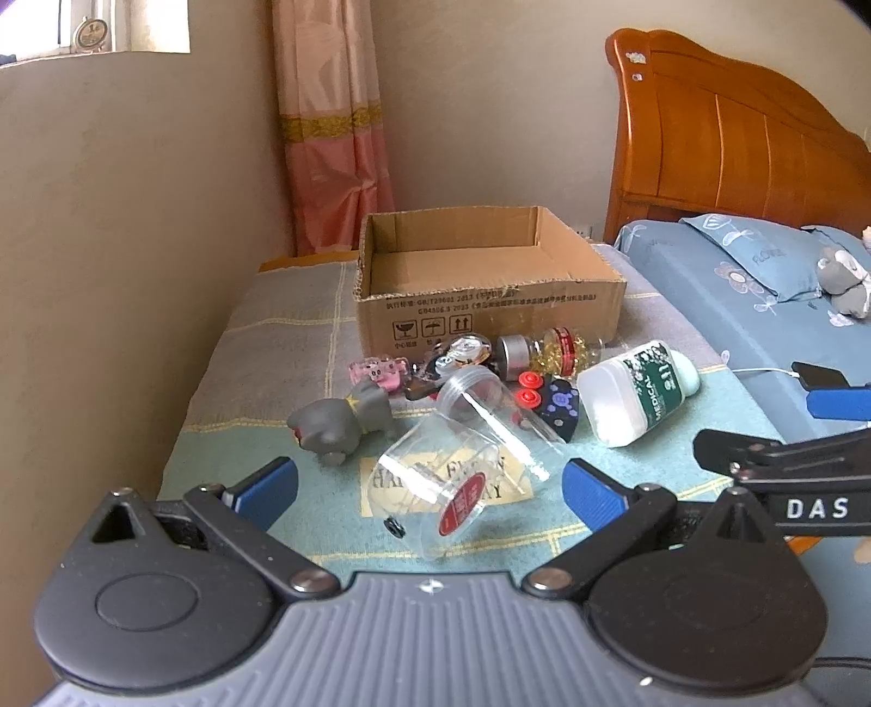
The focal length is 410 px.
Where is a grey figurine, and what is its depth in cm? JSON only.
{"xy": [327, 428], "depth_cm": 26.8}
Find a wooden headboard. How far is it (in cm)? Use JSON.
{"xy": [712, 134], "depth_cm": 87.0}
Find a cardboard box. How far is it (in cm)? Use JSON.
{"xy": [491, 271], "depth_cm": 49.4}
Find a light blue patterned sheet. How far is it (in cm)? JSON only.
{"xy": [763, 332], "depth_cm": 60.1}
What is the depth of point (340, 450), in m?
0.27
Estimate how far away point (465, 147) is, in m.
1.07
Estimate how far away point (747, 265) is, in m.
0.78
